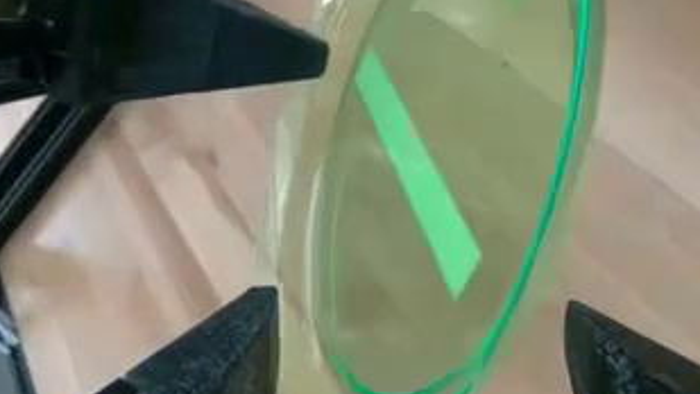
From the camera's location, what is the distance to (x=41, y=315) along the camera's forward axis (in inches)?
24.03

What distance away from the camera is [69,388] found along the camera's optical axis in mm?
555

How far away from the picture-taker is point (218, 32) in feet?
0.755

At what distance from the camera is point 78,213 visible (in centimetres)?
62.8

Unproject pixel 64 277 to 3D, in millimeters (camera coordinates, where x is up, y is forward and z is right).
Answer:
(-67, 610, -240)

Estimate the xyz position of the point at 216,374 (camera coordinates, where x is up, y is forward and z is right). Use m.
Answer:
(-0.018, 0.076, -0.014)

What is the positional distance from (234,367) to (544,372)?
0.300 metres

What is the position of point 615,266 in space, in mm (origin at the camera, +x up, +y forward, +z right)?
(-33, 351, 126)

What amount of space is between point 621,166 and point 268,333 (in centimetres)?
30.9

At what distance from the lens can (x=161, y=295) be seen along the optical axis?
1.740 ft

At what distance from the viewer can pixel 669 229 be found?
342 millimetres

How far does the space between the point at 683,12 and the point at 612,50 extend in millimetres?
38

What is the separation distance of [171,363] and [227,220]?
443 mm

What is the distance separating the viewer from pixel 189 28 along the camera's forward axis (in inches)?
9.08

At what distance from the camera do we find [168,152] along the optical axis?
0.584m

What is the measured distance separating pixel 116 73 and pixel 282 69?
5.3cm

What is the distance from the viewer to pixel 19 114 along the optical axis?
73.9cm
